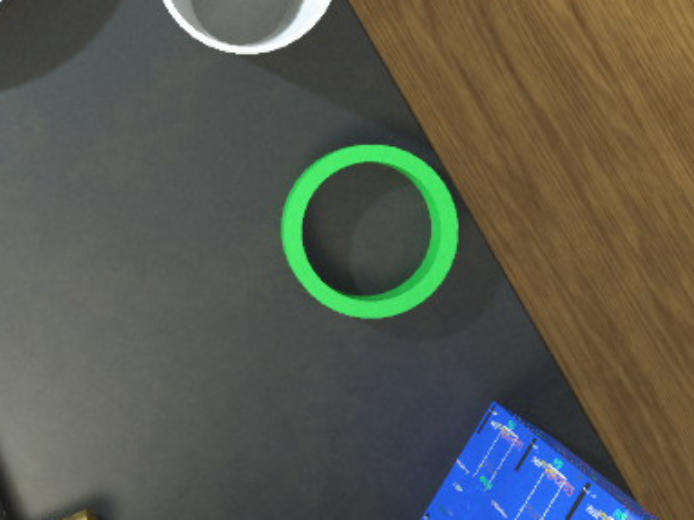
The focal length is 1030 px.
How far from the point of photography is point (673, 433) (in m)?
1.30

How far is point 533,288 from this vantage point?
1.26m

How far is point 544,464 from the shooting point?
502mm

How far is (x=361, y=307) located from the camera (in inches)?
22.18

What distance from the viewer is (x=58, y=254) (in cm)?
56.2
